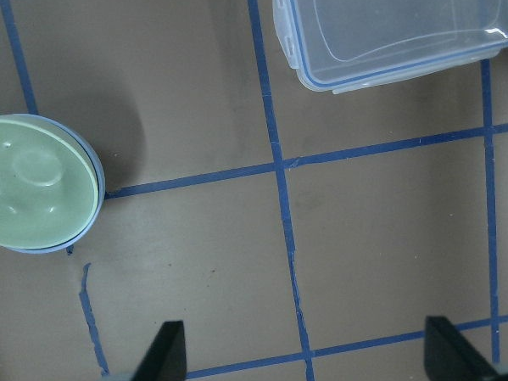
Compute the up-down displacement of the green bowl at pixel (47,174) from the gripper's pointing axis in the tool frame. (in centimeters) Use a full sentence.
Relative to where the jaws point in the wrist view, the green bowl is 4.1 centimetres up.

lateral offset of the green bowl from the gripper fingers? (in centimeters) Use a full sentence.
The side-to-side move that centers the gripper on the green bowl is 24.7 centimetres left.

